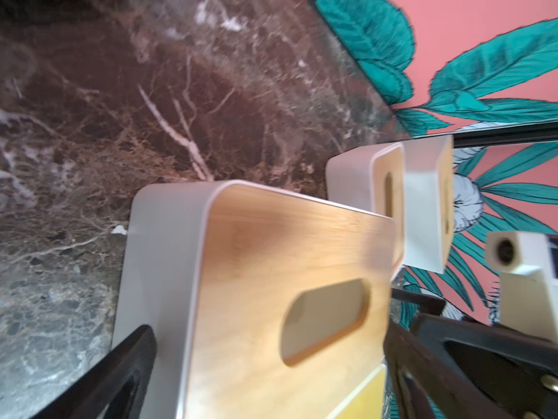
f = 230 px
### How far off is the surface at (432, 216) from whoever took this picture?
Somewhere near 39.5 centimeters.

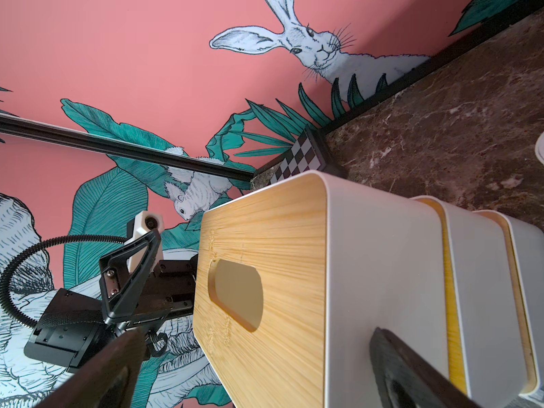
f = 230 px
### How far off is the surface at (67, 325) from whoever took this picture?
Somewhere near 23.5 centimeters.

